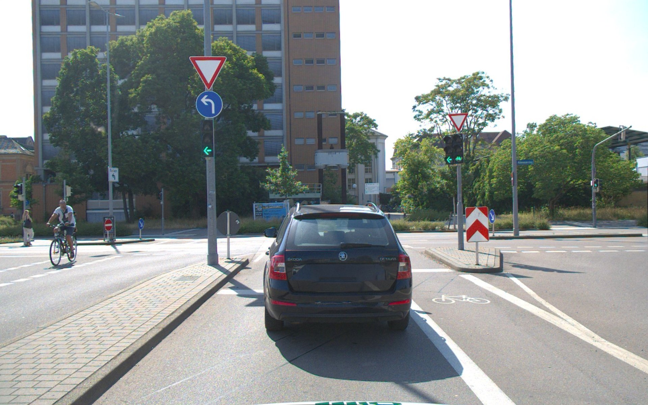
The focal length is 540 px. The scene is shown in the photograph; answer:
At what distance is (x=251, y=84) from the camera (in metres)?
53.7

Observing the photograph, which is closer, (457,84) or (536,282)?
(536,282)

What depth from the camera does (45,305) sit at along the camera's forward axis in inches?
332

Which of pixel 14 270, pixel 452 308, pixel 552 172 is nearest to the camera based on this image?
pixel 452 308

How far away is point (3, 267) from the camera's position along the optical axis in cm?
1543

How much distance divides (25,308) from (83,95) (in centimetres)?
4479

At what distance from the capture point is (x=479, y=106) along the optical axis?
62887 mm

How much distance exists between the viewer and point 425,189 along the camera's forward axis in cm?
7094

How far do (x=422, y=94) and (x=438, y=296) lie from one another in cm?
6045

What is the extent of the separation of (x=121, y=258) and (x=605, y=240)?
1646 cm

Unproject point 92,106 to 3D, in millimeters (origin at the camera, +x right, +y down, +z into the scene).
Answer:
(-21763, -8123, 50077)

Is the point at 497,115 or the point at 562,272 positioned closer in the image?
the point at 562,272

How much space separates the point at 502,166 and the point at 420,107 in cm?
2520

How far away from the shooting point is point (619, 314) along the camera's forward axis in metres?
7.46

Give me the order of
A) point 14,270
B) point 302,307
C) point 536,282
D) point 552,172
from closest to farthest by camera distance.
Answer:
point 302,307
point 536,282
point 14,270
point 552,172

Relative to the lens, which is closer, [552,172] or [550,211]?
[552,172]

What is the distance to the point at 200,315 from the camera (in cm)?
730

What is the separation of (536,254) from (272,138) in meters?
65.4

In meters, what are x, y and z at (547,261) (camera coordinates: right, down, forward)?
(5.49, 1.48, 13.69)

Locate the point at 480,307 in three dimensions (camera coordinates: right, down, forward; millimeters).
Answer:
(2206, 1510, 7944)

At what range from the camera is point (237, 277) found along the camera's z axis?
11178mm

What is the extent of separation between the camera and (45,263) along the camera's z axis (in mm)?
16091

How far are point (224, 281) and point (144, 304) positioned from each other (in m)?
2.55
